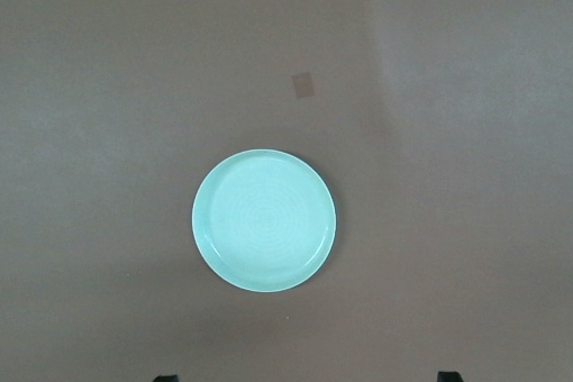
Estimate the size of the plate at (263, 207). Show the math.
Actual size ≈ 18.5 cm
Edges: (192, 220), (335, 220)
Size in pixels = 335 - 192 = 143 px
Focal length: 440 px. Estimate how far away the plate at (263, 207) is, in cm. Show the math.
Distance = focal length * actual size / size in pixels = 440 * 18.5 / 143 = 56.9 cm
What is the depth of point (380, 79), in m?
0.547
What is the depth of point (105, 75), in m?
0.551
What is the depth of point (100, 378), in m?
0.604
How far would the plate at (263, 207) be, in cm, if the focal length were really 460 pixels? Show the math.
Distance = focal length * actual size / size in pixels = 460 * 18.5 / 143 = 59.5 cm
